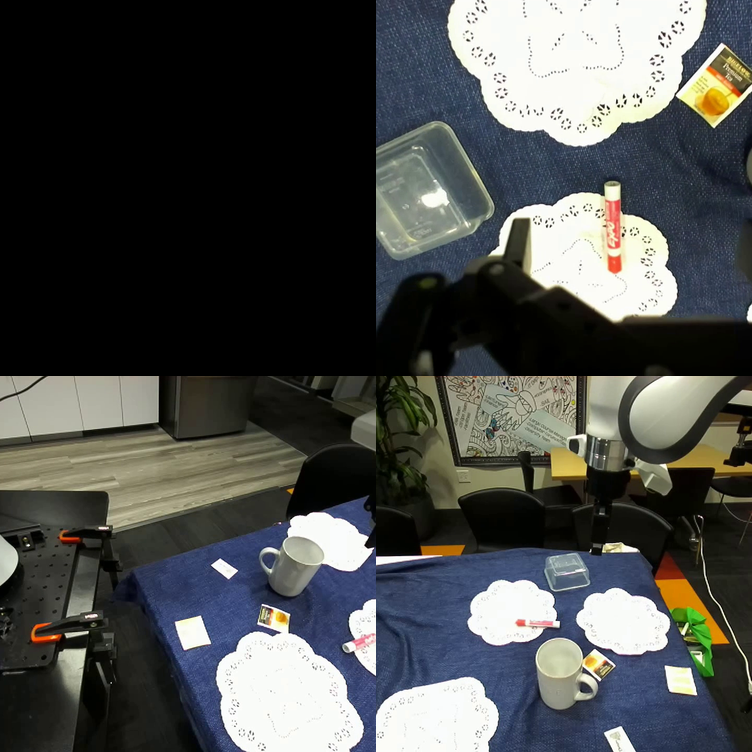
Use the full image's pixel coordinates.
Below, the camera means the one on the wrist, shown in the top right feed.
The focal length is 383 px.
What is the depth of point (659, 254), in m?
0.48
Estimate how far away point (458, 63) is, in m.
0.41
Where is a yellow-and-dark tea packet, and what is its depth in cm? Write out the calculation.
Pixel: (719, 86)
Edges: (699, 69), (739, 104)
Size in pixels = √((739 - 699)² + (104 - 69)²) = 53 px
True size ≈ 5.6 cm
Distance from the camera = focal length · true size / size in pixels = 383 · 5.6 / 53 = 40.5 cm
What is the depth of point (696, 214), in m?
0.45
